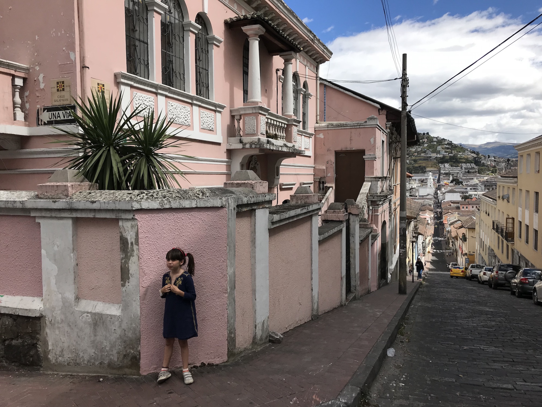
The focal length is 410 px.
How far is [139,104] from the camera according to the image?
822cm

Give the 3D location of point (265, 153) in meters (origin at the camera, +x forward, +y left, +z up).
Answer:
(13.62, 0.16, 1.62)

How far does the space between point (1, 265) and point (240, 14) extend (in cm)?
954

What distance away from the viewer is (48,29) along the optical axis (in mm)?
6902

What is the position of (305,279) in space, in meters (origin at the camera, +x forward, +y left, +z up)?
(7.42, -0.62, -1.36)

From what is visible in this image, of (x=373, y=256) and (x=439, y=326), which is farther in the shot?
(x=373, y=256)

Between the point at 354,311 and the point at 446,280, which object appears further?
the point at 446,280

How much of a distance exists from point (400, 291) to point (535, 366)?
28.8 ft

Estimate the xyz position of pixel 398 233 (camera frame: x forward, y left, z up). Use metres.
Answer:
(27.89, -8.55, -1.99)

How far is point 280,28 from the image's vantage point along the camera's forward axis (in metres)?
14.1

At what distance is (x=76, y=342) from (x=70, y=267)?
2.61 ft

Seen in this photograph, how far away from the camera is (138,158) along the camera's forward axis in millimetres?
5547

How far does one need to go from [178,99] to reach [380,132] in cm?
1164

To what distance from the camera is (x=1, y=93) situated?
6.69m

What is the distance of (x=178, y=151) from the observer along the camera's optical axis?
29.8 ft

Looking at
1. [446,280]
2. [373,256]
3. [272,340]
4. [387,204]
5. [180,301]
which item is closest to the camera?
[180,301]

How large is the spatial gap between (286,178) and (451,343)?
8.72 meters

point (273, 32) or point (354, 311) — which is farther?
point (273, 32)

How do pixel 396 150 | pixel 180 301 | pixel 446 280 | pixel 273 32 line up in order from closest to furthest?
pixel 180 301, pixel 273 32, pixel 396 150, pixel 446 280

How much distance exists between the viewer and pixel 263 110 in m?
11.2

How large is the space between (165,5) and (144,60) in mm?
1412

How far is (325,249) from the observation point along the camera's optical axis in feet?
29.3

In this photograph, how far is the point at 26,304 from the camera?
4.57 meters
